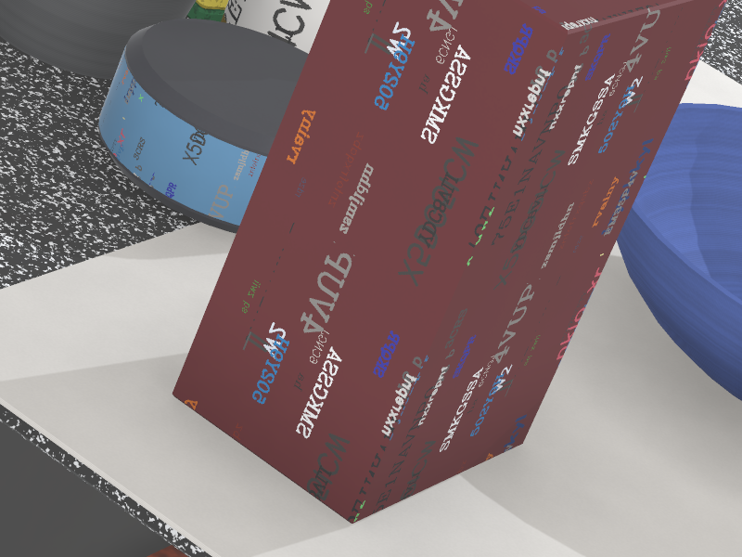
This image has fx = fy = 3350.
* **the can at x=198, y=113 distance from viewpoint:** 1.021 m
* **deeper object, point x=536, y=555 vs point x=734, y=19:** point x=734, y=19
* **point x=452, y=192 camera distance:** 0.872 m
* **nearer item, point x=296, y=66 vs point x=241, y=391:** point x=241, y=391
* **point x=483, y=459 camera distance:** 0.966 m
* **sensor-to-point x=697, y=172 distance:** 1.137 m
